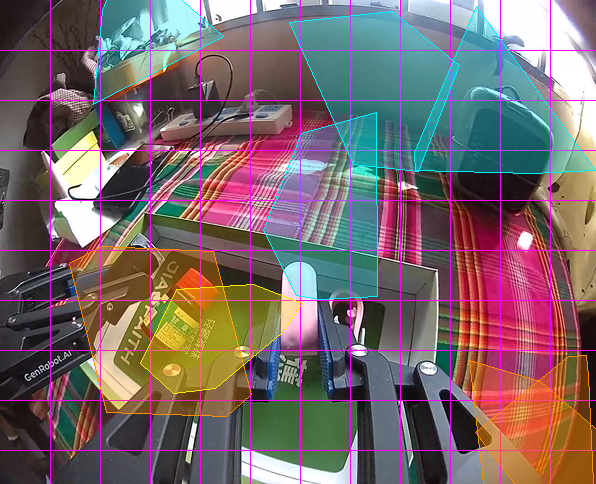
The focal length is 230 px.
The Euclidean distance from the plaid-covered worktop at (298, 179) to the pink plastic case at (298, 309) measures 6.6 inches.
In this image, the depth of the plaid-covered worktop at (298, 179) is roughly 9.4 inches.
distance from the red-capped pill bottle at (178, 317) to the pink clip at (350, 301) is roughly 4.2 inches
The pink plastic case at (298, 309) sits 4.2 inches from the camera.
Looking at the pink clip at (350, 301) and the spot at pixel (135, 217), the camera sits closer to the pink clip at (350, 301).
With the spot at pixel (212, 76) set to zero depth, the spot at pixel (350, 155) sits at -5.6 inches.
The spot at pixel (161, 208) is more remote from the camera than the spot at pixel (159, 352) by 3.6 inches.
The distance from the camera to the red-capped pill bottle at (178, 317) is 4.8 inches.
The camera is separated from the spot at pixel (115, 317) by 4.5 inches.
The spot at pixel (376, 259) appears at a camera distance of 5.2 inches.
